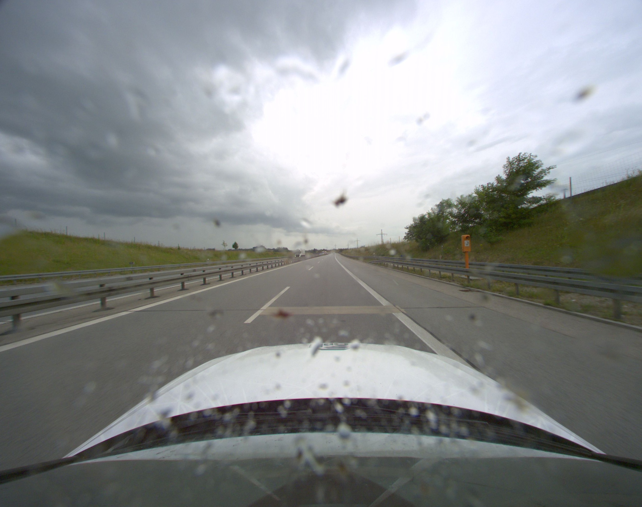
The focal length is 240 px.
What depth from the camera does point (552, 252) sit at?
11029 millimetres

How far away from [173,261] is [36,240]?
1363 cm

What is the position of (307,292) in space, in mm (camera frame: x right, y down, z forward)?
(-729, 1588, 9506)

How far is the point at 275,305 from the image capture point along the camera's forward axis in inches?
281

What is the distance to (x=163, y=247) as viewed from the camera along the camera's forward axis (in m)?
39.9

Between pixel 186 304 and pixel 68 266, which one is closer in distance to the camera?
pixel 186 304

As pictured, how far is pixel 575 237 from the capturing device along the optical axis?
10.9 meters

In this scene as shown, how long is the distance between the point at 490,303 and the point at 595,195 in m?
14.0

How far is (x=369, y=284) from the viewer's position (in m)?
11.8

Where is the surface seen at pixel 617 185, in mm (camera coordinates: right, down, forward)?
(16342, -3676, 13455)

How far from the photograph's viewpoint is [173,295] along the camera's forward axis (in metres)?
9.24

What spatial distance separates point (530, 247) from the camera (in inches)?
499

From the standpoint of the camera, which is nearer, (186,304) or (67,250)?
(186,304)

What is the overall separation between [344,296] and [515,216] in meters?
15.2

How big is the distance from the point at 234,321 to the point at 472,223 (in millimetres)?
21075

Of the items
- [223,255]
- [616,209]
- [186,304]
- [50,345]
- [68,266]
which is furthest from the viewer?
[223,255]

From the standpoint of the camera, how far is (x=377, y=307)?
6630 mm

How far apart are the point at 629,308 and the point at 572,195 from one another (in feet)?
49.3

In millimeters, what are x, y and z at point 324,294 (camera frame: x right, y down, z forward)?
(-49, 1562, 8980)

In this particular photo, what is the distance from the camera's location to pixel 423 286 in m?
10.9

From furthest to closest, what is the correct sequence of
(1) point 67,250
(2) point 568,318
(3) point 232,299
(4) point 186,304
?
1. (1) point 67,250
2. (3) point 232,299
3. (4) point 186,304
4. (2) point 568,318

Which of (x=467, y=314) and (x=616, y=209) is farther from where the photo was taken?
(x=616, y=209)

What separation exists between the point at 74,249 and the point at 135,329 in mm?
31883
